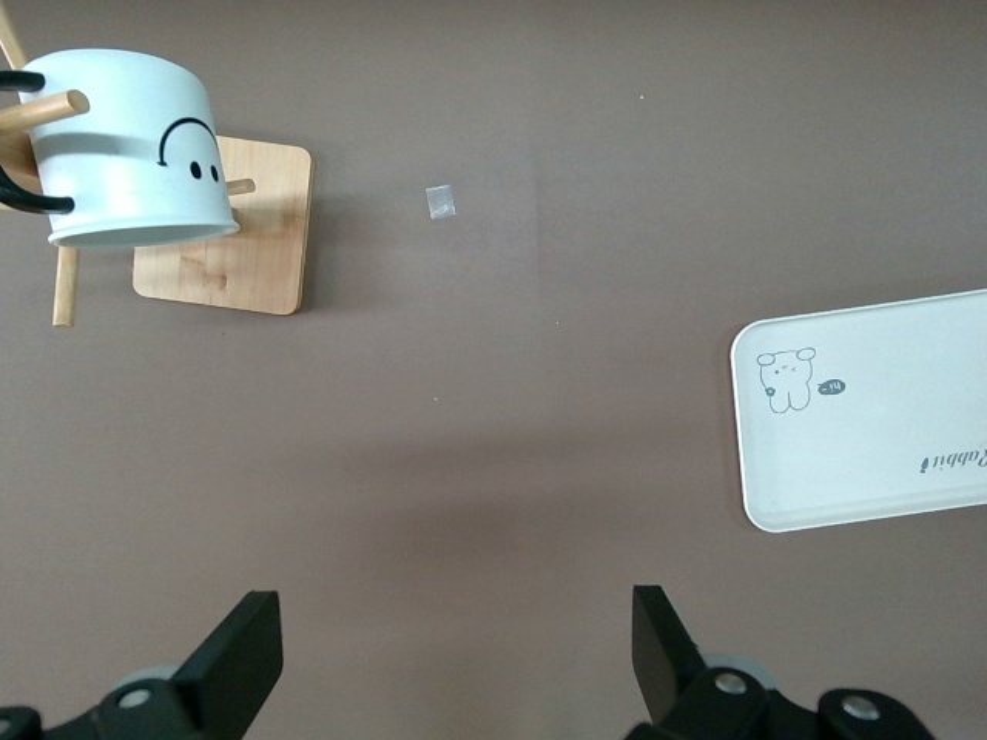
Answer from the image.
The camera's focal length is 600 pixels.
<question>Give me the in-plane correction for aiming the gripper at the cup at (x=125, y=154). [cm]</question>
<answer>left: 17.5 cm and up: 16.0 cm</answer>
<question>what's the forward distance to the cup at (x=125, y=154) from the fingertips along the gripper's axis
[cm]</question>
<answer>14.4 cm</answer>
